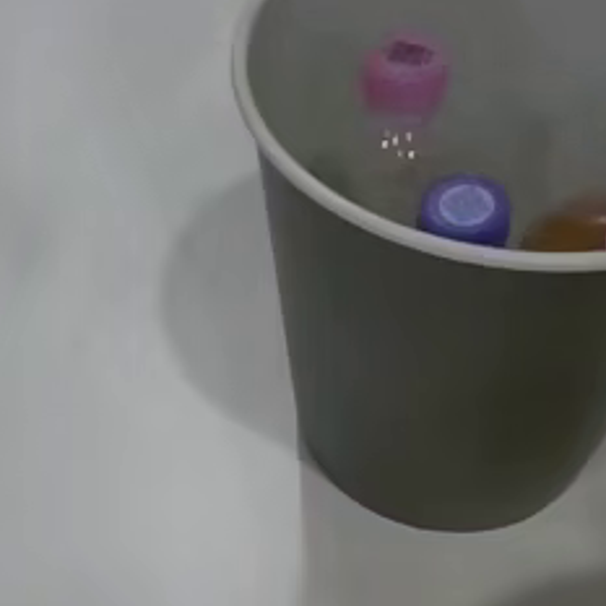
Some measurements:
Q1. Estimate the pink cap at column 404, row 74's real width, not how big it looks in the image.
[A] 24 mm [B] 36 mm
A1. B

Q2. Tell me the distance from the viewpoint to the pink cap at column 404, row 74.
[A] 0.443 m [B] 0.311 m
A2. A

